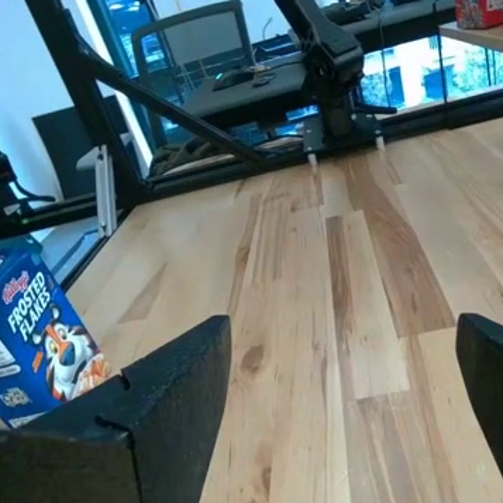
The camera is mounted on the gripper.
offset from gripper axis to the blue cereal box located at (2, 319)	20.1 centimetres left; 8.2 centimetres down
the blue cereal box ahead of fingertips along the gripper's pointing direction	15.4 centimetres
